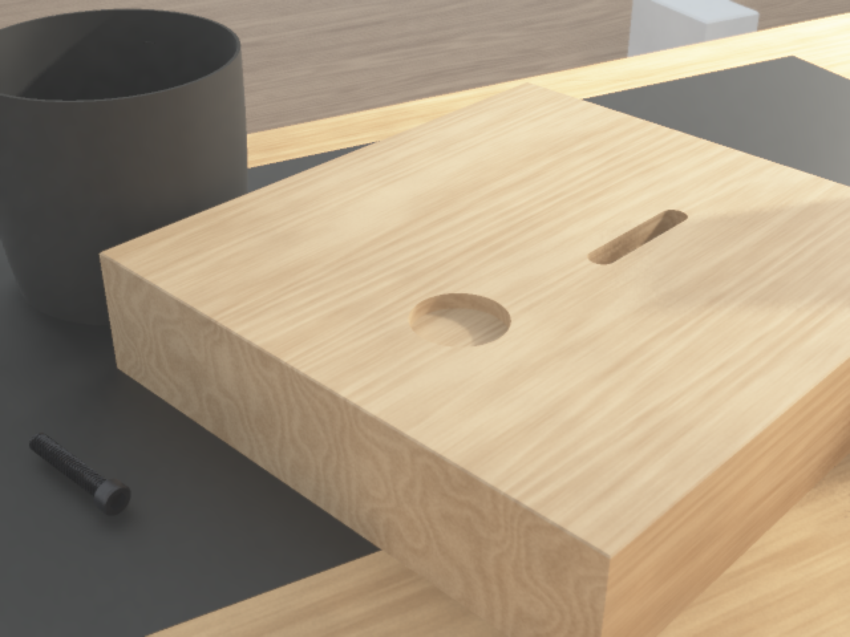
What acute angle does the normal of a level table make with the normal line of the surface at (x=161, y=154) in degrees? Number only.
89
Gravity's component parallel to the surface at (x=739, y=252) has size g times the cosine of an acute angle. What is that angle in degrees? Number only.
90
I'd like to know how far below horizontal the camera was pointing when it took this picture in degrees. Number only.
32
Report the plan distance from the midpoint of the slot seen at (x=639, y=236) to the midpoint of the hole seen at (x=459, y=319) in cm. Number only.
8
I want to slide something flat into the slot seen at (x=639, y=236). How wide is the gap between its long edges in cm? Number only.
1
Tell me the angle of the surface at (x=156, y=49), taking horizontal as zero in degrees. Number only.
89
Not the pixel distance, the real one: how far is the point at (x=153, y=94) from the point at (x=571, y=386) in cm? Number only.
16
